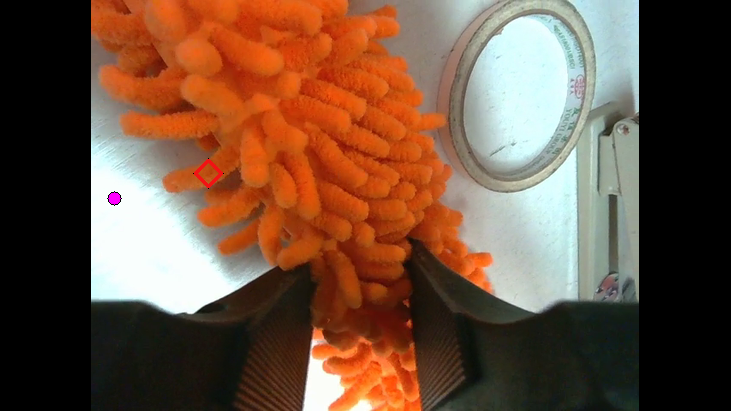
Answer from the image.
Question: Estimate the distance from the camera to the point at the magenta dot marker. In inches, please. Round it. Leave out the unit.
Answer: 5

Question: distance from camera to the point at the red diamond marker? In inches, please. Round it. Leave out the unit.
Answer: 4

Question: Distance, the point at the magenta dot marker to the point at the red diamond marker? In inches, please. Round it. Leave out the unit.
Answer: 2

